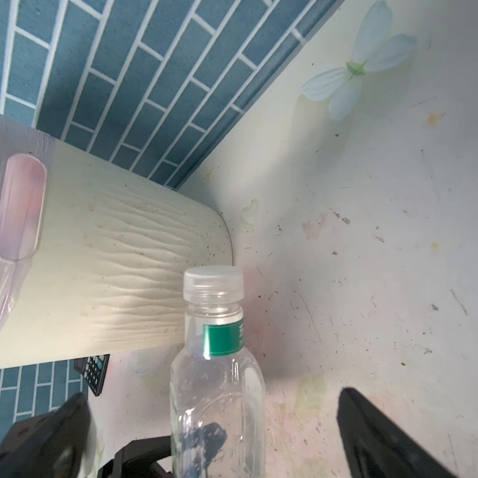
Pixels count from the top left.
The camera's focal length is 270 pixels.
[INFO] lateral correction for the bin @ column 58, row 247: left: 0.135 metres
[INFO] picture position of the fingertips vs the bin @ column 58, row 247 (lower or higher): lower
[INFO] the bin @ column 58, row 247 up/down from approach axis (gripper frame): down: 0.021 metres
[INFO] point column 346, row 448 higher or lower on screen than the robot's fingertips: lower
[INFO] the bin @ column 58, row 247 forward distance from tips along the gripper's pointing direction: 0.159 metres
